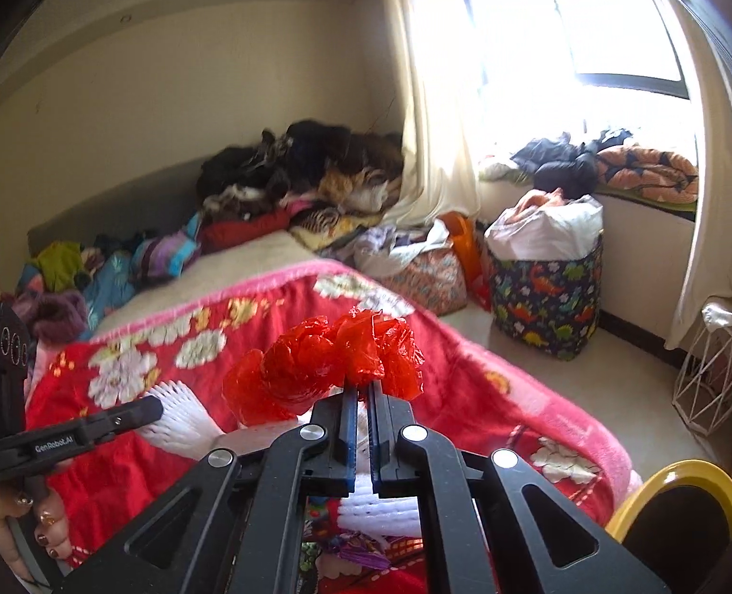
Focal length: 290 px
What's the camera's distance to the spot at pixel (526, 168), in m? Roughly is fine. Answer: 1.3
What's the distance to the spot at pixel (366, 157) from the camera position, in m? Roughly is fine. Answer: 1.6
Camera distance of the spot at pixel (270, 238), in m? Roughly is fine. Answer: 1.4
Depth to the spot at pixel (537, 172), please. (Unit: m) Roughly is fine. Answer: 1.2
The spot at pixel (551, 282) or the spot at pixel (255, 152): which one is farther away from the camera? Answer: spot at pixel (255, 152)
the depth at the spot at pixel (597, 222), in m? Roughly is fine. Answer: 0.8
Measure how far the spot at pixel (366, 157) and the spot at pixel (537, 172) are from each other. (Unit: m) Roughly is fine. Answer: 1.0
